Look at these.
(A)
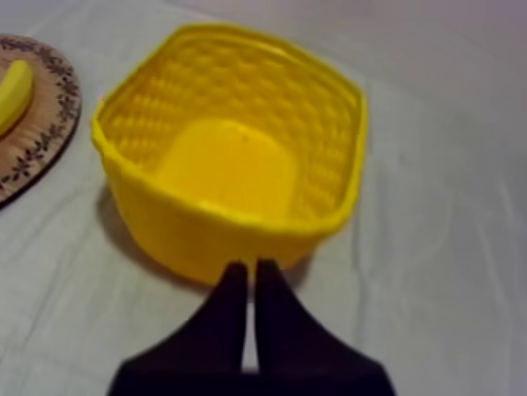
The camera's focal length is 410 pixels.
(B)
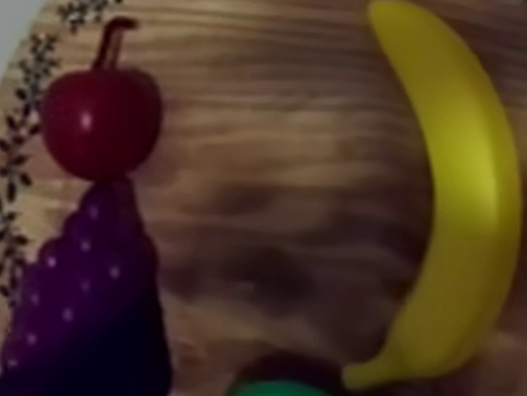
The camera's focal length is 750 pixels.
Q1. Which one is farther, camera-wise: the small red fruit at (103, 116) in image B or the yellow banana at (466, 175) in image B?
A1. The small red fruit.

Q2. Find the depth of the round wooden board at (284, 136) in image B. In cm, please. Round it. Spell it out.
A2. Thirty centimetres.

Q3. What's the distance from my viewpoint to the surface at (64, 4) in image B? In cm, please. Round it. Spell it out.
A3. Thirty-two centimetres.

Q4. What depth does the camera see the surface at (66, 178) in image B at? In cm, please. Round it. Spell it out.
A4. Thirty-two centimetres.

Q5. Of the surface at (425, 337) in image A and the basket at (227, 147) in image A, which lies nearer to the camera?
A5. The surface at (425, 337) in image A.

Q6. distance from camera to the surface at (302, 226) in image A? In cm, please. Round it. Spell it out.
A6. Twenty-four centimetres.

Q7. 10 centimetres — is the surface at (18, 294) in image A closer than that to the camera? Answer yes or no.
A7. No.

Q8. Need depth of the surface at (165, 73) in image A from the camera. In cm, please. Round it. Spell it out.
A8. Thirty-three centimetres.

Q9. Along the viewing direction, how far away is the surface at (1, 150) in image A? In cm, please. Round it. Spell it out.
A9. Thirty-two centimetres.

